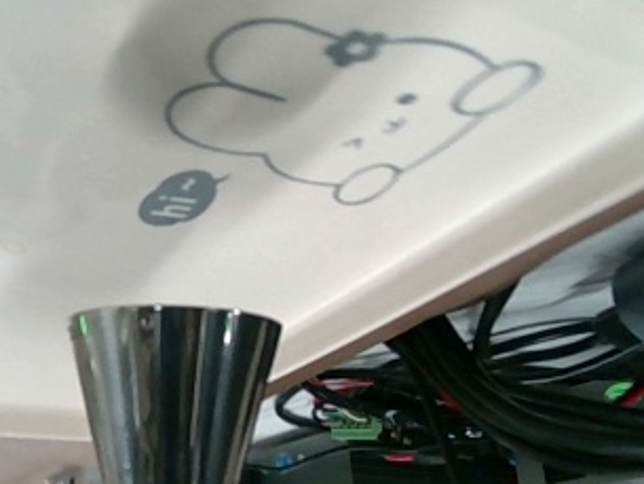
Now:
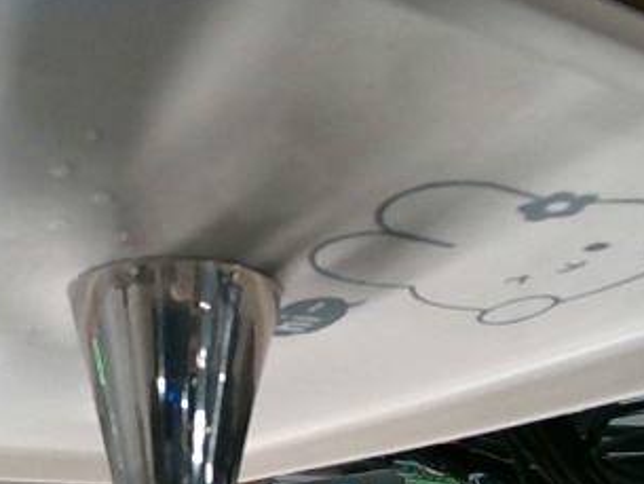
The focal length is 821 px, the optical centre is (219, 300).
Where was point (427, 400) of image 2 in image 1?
[321, 310]
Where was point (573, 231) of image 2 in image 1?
[380, 79]
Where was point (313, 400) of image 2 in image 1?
hidden
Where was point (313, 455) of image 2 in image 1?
hidden
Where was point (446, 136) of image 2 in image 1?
out of view
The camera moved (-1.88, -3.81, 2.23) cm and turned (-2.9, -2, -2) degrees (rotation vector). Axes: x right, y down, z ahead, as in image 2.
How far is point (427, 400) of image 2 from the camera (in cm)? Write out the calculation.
In image 1: (321, 310)
Lens distortion: small
Corrected for the turn = (321, 310) rotated by (2.9, 2, 2) degrees = (351, 272)
Disparity in y = 272 − 400 = -128 px
Pixels from centre = 272 − 300 = -28 px
Depth = (focal length × move down − pixels from centre × move ahead) / disparity = (821 × (-3.81) − (-28) × 2.23) / (-128) = (-3128.01 − (-62.44)) / (-128) = -3065.57 / (-128) = 23.9 cm
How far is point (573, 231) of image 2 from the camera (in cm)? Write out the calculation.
In image 1: (380, 79)
Lens distortion: small
Corrected for the turn = (380, 79) rotated by (2.9, 2, 2) degrees = (421, 38)
Disparity in y = 38 − 231 = -193 px
Pixels from centre = 38 − 300 = -262 px
Depth = (focal length × move down − pixels from centre × move ahead) / disparity = (821 × (-3.81) − (-262) × 2.23) / (-193) = (-3128.01 − (-584.26)) / (-193) = -2543.75 / (-193) = 13.2 cm
